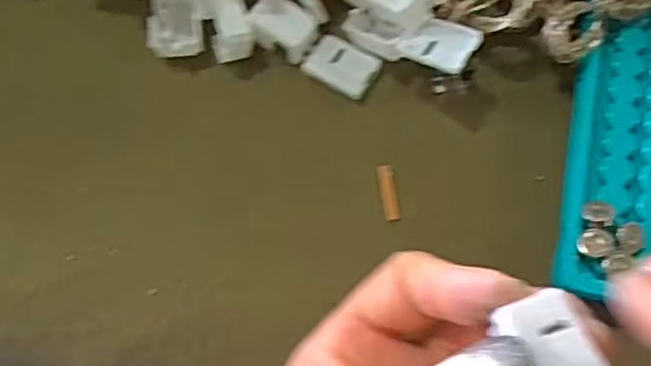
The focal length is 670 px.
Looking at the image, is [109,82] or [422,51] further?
[109,82]

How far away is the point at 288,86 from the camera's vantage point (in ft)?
0.924

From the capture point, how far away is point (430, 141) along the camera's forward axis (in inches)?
10.52

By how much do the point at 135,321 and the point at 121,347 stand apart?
1.0cm

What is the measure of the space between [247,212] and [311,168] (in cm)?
3.1

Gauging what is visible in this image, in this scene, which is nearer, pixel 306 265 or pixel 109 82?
pixel 306 265

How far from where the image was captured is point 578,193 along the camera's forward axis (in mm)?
244

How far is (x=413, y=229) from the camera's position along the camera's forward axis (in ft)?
0.850

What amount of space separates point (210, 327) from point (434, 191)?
3.95 inches

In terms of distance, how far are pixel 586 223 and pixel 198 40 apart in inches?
6.74

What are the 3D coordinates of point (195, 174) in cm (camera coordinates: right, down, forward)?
(-5.1, -0.3, 27.3)

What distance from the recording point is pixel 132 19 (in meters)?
0.294

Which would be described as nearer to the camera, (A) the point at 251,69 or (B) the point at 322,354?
(B) the point at 322,354

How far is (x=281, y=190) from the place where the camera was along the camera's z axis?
0.883 ft

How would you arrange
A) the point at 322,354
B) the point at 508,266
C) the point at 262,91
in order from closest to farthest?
1. the point at 322,354
2. the point at 508,266
3. the point at 262,91

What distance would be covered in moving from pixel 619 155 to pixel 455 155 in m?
0.063

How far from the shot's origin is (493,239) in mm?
258

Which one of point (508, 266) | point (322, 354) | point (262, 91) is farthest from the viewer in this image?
point (262, 91)

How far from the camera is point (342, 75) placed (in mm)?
276

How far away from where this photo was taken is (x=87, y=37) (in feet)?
0.965

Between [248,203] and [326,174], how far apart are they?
33mm

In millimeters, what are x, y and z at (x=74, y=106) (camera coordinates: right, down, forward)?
(-101, -31, 284)

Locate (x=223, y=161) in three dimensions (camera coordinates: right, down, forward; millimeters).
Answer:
(-40, -8, 274)
